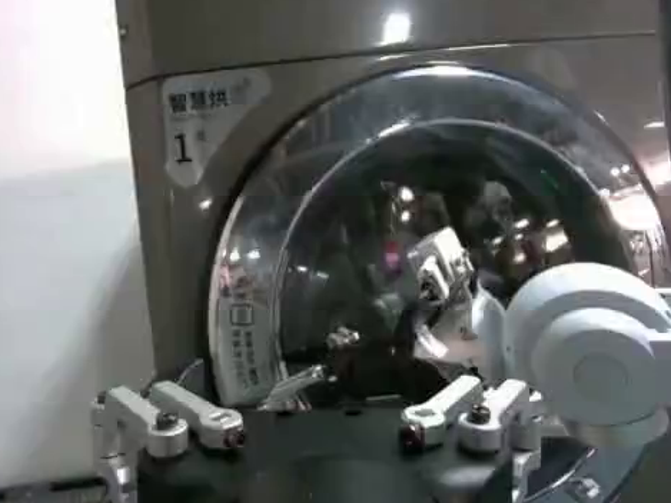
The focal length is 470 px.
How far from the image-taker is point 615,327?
300mm

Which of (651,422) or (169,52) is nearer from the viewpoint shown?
(651,422)

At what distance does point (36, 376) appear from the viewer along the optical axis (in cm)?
111.6

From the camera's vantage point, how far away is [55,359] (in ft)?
3.701

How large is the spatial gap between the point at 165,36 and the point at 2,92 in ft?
3.207

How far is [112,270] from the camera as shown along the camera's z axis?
1.176m

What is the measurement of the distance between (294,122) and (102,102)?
3.113ft

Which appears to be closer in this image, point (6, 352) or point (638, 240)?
point (638, 240)

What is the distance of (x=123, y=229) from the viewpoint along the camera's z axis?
1192 millimetres

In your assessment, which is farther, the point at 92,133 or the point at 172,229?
the point at 92,133

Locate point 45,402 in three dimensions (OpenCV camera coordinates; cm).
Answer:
(-73.2, 38.0, 111.3)

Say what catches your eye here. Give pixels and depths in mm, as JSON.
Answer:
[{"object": "dryer door", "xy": [261, 233], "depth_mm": 499}]

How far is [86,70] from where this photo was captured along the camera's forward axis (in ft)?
3.970

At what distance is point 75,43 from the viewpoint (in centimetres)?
121.1

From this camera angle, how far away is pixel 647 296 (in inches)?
12.33

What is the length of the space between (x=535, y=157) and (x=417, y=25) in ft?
0.658

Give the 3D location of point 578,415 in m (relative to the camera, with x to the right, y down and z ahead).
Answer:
(0.155, 0.106, 0.317)

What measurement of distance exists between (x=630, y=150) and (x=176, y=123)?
53.3cm
